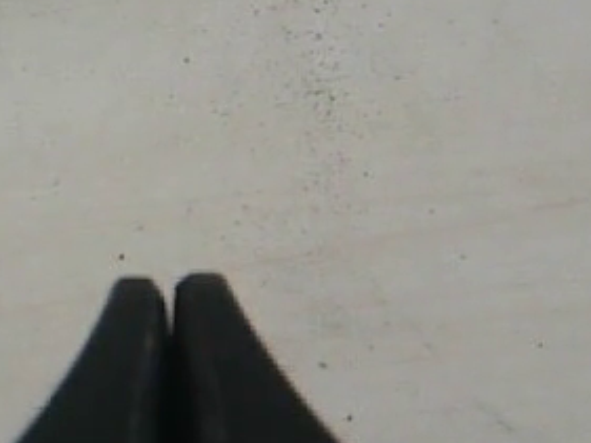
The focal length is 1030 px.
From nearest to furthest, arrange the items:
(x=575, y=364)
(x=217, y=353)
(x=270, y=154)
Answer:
(x=217, y=353) < (x=575, y=364) < (x=270, y=154)

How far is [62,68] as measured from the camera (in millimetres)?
279

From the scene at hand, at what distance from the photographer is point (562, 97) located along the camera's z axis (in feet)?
0.85

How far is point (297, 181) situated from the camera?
0.26m

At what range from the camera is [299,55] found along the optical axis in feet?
0.89

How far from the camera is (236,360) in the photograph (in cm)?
9.8

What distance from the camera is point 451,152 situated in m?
0.26

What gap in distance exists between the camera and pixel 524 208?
25.4 centimetres

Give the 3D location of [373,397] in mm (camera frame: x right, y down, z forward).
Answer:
(17, 39, 247)

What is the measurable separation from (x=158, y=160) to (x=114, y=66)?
3.1cm

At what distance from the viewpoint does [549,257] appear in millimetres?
250

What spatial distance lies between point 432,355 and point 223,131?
75mm

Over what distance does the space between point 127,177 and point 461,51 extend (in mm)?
91

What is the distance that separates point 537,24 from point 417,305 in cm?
7.7

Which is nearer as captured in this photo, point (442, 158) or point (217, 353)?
point (217, 353)

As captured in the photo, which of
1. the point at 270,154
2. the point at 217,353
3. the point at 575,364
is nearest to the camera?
the point at 217,353

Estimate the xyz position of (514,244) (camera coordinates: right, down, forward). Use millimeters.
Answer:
(50, 5, 252)

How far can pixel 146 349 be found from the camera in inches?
3.88

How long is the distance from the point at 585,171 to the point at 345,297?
0.208 ft

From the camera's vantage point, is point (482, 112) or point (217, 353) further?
point (482, 112)

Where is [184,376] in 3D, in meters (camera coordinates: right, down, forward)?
(-0.010, 0.014, 0.096)
